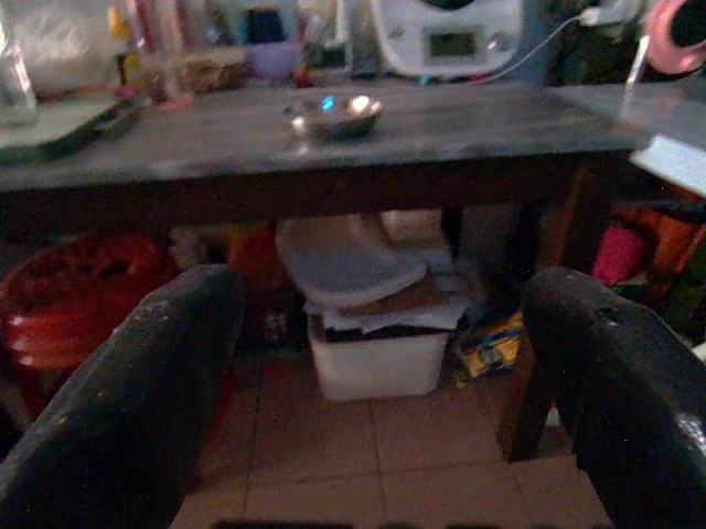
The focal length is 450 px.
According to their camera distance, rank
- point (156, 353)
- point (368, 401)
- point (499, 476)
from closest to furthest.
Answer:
1. point (156, 353)
2. point (499, 476)
3. point (368, 401)

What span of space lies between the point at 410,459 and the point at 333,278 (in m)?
0.404

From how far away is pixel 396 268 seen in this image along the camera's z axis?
0.991 m

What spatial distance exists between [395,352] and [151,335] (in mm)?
881

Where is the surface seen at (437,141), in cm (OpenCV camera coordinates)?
(9.3, -13.9, 51.7)

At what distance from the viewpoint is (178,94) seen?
29.04 inches

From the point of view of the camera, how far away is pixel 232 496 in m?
0.854

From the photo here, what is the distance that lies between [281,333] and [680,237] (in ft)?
3.043

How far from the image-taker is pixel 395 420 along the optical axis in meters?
0.980

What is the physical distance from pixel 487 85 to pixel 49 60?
28.15 inches

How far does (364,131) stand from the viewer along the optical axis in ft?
1.784

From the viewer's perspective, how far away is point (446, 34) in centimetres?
81.4

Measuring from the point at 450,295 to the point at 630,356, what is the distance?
2.993 feet

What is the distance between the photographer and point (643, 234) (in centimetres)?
97.9

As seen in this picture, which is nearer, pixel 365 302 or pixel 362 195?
pixel 362 195

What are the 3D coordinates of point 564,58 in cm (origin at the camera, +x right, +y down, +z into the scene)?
(46.7, -45.8, 100.3)

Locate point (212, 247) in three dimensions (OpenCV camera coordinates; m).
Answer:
(-0.354, -0.035, 1.094)

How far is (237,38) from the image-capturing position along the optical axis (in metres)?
0.971

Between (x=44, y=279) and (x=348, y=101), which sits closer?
(x=348, y=101)

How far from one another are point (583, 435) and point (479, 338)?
0.968 meters

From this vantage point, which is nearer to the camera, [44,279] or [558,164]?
[558,164]

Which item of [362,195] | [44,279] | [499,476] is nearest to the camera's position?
[362,195]

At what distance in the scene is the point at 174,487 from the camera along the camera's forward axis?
0.070 m
